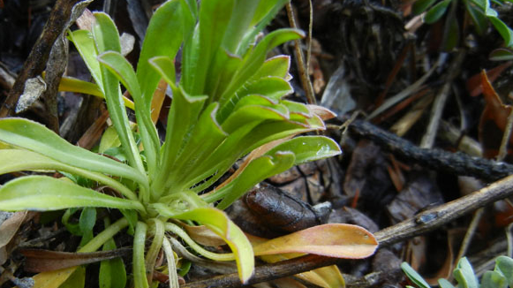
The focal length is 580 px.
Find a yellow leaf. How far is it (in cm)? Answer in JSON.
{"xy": [322, 242], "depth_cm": 14.6}
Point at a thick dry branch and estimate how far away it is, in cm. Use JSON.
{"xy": [433, 155], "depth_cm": 19.7}
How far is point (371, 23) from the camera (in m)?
0.209
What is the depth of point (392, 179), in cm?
20.3
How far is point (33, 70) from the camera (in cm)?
16.0
